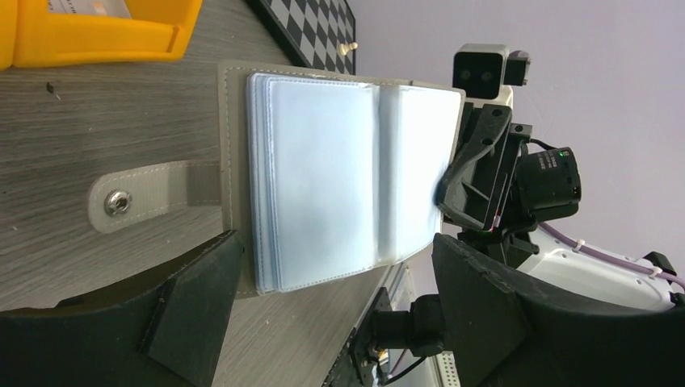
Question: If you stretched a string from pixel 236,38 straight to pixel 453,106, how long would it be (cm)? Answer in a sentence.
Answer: The segment joining pixel 236,38 and pixel 453,106 has a length of 29.8 cm.

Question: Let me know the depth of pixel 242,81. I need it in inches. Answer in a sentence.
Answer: The depth of pixel 242,81 is 5.2 in.

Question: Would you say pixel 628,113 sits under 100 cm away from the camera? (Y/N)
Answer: Y

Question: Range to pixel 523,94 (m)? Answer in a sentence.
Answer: Looking through the camera, pixel 523,94 is about 0.696 m away.

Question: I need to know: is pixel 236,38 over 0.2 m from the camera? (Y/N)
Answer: Y

